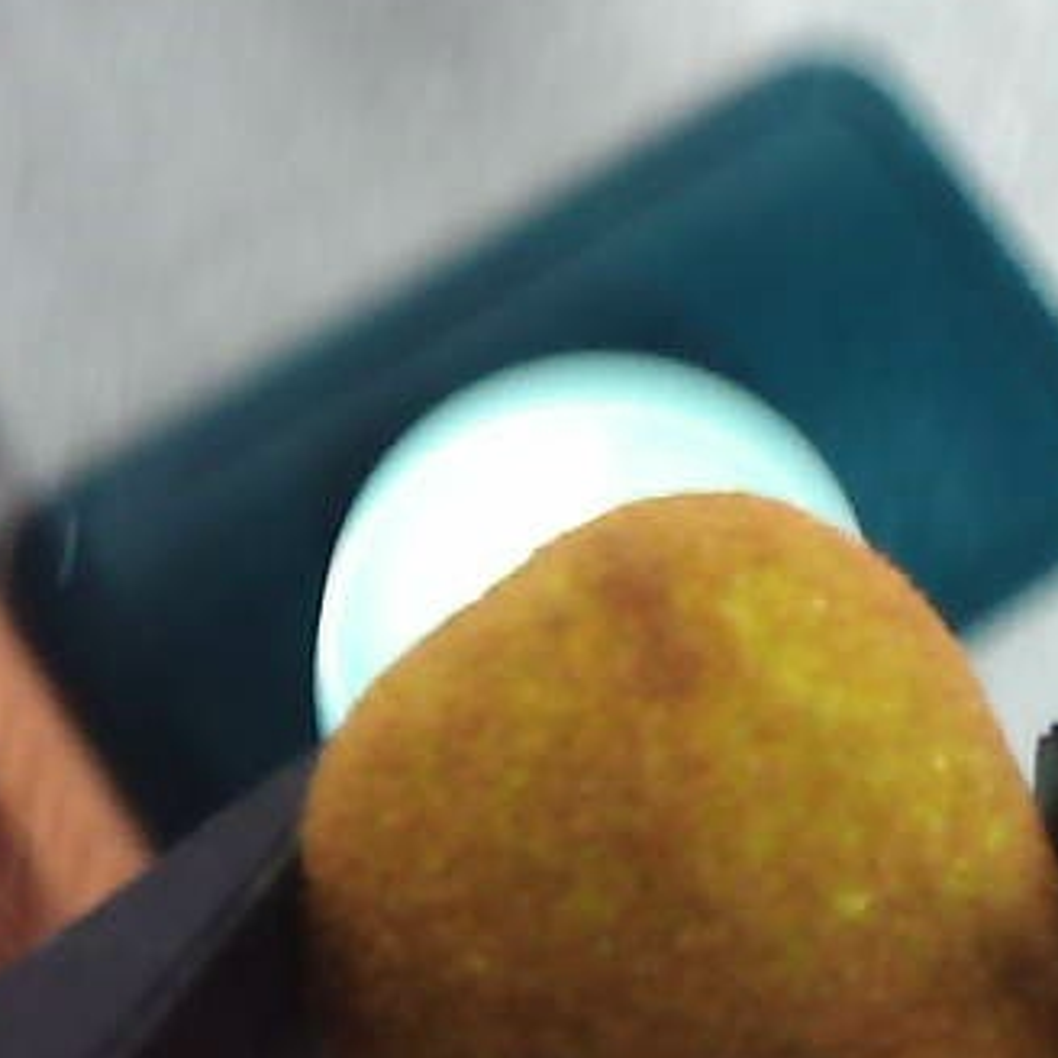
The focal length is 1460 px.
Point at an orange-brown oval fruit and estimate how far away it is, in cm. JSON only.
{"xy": [701, 885], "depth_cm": 9.2}
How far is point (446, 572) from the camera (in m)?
0.35
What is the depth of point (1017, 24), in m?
0.43
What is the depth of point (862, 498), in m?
0.39
